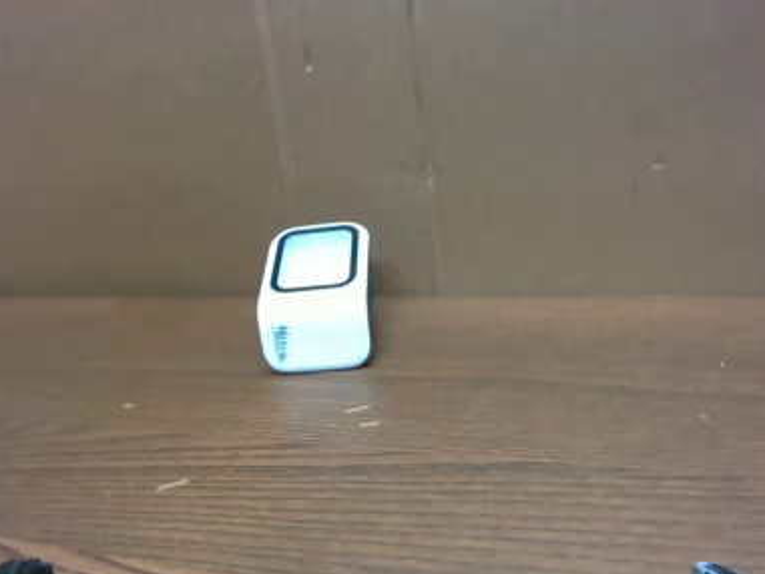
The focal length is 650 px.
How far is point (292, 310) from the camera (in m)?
0.519
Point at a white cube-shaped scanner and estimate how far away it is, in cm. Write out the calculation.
Position in the image: (316, 283)
Opposite edges: (260, 298), (370, 298)
Size in pixels = 370 − 260 = 110 px
Actual size ≈ 9.1 cm
Distance from the camera = focal length × actual size ÷ size in pixels = 650 × 9.1 ÷ 110 = 53.8 cm
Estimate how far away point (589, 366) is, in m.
0.489
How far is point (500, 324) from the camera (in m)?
0.573
